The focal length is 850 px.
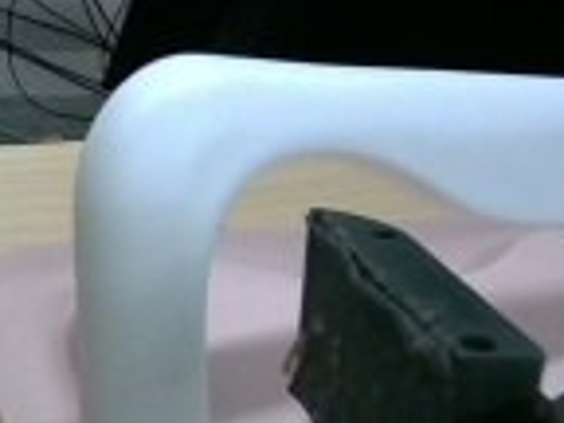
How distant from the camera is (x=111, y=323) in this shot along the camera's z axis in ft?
0.30

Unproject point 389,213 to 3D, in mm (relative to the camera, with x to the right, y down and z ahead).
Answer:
(67, 1, 598)

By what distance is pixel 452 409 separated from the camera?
0.257 feet

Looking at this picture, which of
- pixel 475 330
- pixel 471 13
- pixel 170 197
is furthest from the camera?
pixel 471 13

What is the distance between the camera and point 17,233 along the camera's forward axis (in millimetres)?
414

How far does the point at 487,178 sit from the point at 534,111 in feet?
0.05

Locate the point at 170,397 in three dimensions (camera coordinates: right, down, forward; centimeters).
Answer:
(-1.3, 2.1, 9.7)

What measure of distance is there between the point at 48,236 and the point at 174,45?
1.16 meters

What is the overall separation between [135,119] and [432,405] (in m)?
0.06

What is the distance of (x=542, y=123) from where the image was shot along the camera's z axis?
0.16m

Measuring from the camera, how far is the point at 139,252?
0.10 m

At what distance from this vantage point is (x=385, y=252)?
98mm

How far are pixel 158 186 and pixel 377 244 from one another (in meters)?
0.03

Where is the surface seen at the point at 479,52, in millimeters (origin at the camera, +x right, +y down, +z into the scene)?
(251, -210, 1222)

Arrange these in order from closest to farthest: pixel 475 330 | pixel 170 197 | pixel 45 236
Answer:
pixel 475 330 < pixel 170 197 < pixel 45 236

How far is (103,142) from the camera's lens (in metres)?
0.11

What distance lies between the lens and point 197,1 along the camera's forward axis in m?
1.49

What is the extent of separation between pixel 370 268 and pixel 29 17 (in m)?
2.21

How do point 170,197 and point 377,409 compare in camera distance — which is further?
point 170,197

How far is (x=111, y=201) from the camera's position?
109mm

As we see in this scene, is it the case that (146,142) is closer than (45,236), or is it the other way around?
(146,142)

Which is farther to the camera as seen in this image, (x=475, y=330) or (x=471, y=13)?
(x=471, y=13)

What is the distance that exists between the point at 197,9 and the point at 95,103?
0.51m
